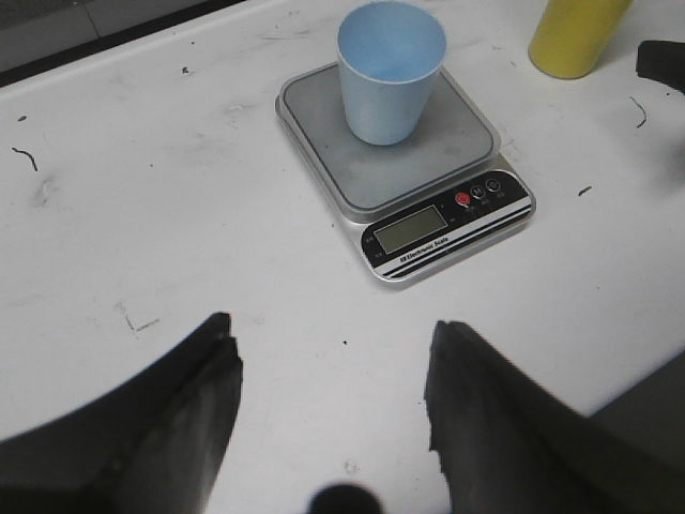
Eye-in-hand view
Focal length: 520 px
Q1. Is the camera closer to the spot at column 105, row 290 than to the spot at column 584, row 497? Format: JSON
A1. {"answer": false}

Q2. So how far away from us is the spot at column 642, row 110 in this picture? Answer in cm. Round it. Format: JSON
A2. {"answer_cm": 49}

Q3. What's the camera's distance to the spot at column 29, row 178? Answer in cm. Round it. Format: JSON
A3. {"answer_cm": 44}

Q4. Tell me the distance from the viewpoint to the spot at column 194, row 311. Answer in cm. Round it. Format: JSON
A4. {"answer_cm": 39}

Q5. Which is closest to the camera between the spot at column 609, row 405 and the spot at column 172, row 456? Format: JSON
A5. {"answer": "spot at column 172, row 456"}

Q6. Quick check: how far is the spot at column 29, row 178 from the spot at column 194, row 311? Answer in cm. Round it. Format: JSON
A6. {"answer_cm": 19}

